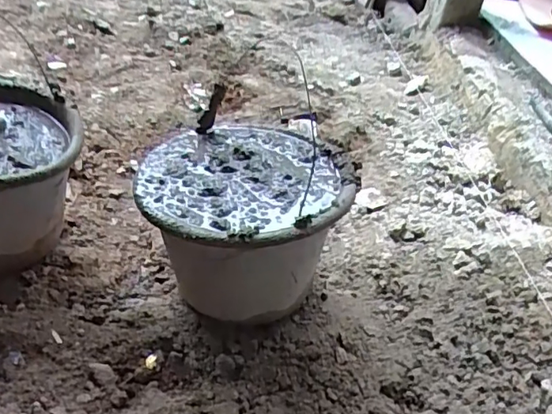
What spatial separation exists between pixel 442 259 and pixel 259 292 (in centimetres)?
37.8

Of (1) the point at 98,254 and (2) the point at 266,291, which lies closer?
(2) the point at 266,291

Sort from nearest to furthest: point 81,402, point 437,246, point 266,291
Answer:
point 81,402 < point 266,291 < point 437,246

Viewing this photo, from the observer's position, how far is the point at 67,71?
1.538 metres

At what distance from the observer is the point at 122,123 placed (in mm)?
1266

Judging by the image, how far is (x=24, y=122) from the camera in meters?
0.828

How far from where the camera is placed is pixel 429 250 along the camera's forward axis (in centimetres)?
98.2

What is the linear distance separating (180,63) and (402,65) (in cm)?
69.6

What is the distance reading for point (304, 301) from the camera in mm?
832

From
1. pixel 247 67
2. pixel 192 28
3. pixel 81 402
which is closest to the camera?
pixel 81 402

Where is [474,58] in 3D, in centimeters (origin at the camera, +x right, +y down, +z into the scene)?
(56.5, -42.3, 159.7)

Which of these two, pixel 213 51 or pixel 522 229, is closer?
pixel 522 229

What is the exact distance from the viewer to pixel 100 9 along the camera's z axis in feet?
6.441

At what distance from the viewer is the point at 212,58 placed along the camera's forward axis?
5.686ft

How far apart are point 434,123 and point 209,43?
820 millimetres

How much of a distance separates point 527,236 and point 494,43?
0.815 meters

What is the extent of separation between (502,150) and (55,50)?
48.78 inches

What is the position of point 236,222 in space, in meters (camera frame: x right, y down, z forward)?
(-0.048, 0.018, 0.674)

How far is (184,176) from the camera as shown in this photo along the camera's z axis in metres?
0.740

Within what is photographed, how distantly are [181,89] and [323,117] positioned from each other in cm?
37.2

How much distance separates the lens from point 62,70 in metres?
1.552

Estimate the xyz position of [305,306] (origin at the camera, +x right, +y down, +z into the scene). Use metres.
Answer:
(0.044, 0.147, 0.828)

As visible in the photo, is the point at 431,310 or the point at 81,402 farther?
the point at 431,310
